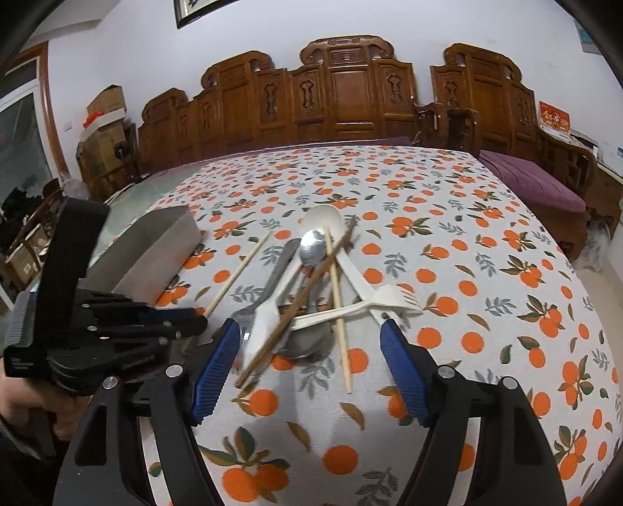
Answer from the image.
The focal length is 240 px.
(1) Which one is farther, camera-wise: point x=390, y=116 or point x=197, y=128? Tell me briefly.
Solution: I'd go with point x=197, y=128.
(2) Tell me by how much point x=400, y=135 is farther from the camera than point x=203, y=333. Tell me briefly.
Solution: Roughly 87.7 cm farther from the camera.
(3) Distance of point x=200, y=297 from the lens? Tell me briefly.
Solution: That's 23.9 cm.
(4) Say the depth of point x=182, y=148. Tell me briefly.
Solution: 143.9 cm from the camera.
(5) If I'm looking through this camera, how far away is point x=315, y=79? Tell me briefly.
Solution: 105.1 cm from the camera.
